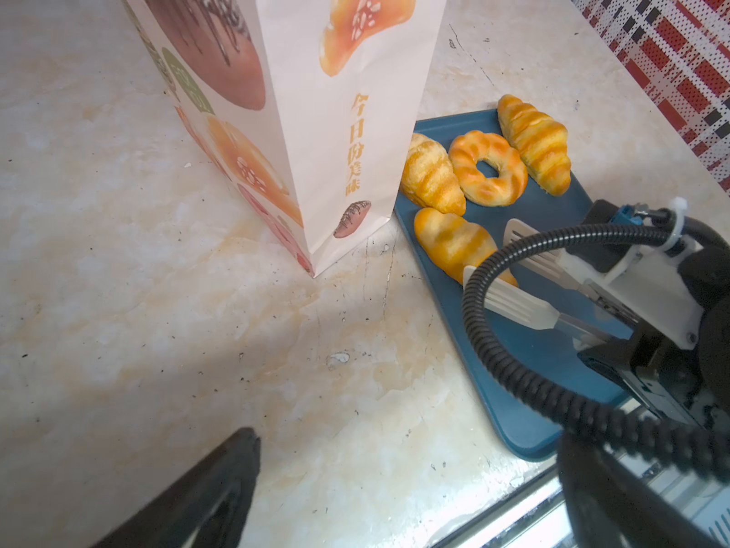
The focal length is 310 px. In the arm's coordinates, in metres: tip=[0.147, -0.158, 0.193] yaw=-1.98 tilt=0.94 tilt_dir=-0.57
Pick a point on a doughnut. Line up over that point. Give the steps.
Doughnut: at (497, 191)
Where the gripper would land: (357, 439)
Gap right in the image ≈ 0.145 m
Gap up in the image ≈ 0.244 m
Image right, in the arm's axes = (cos(yaw), sin(yaw)) = (cos(-1.98), sin(-1.98)) = (-0.398, -0.917)
Image up, in the arm's axes = (-sin(yaw), cos(yaw)) = (0.917, -0.398)
Move = gap right × image right + gap up × image up = 0.145 × (-0.398, -0.917) + 0.244 × (0.917, -0.398) = (0.166, -0.230) m
Target = tip + move = (0.147, -0.158) + (0.166, -0.230) = (0.313, -0.388) m
Length of the move = √(0.166² + (-0.230)²) = 0.284 m
Lined up before moving (within 0.02 m)? 0.284 ≥ 0.02, so no
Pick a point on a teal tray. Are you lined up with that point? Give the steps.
Teal tray: at (530, 446)
Where the gripper would land: (357, 439)
Gap right in the image ≈ 0.159 m
Gap up in the image ≈ -0.006 m
Image right, in the arm's axes = (cos(yaw), sin(yaw)) = (cos(-1.98), sin(-1.98)) = (-0.398, -0.917)
Image up, in the arm's axes = (-sin(yaw), cos(yaw)) = (0.917, -0.398)
Move = gap right × image right + gap up × image up = 0.159 × (-0.398, -0.917) + (-0.006) × (0.917, -0.398) = (-0.069, -0.143) m
Target = tip + move = (0.147, -0.158) + (-0.069, -0.143) = (0.078, -0.301) m
Length of the move = √((-0.069)² + (-0.143)²) = 0.159 m
Lined up (within 0.02 m)? 0.159 ≥ 0.02, so no
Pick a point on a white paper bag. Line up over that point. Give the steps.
White paper bag: at (296, 81)
Where the gripper would land: (357, 439)
Gap right in the image ≈ -0.050 m
Gap up in the image ≈ 0.130 m
Image right, in the arm's axes = (cos(yaw), sin(yaw)) = (cos(-1.98), sin(-1.98)) = (-0.398, -0.917)
Image up, in the arm's axes = (-sin(yaw), cos(yaw)) = (0.917, -0.398)
Move = gap right × image right + gap up × image up = -0.050 × (-0.398, -0.917) + 0.130 × (0.917, -0.398) = (0.139, -0.006) m
Target = tip + move = (0.147, -0.158) + (0.139, -0.006) = (0.286, -0.164) m
Length of the move = √(0.139² + (-0.006)²) = 0.139 m
Lined up before moving (within 0.02 m)? 0.139 ≥ 0.02, so no
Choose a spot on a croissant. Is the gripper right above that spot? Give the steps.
Croissant: at (533, 132)
Where the gripper would land: (357, 439)
Gap right in the image ≈ 0.199 m
Gap up in the image ≈ 0.328 m
Image right, in the arm's axes = (cos(yaw), sin(yaw)) = (cos(-1.98), sin(-1.98)) = (-0.398, -0.917)
Image up, in the arm's axes = (-sin(yaw), cos(yaw)) = (0.917, -0.398)
Move = gap right × image right + gap up × image up = 0.199 × (-0.398, -0.917) + 0.328 × (0.917, -0.398) = (0.222, -0.313) m
Target = tip + move = (0.147, -0.158) + (0.222, -0.313) = (0.369, -0.471) m
Length of the move = √(0.222² + (-0.313)²) = 0.384 m
Lined up (within 0.02 m)? 0.384 ≥ 0.02, so no
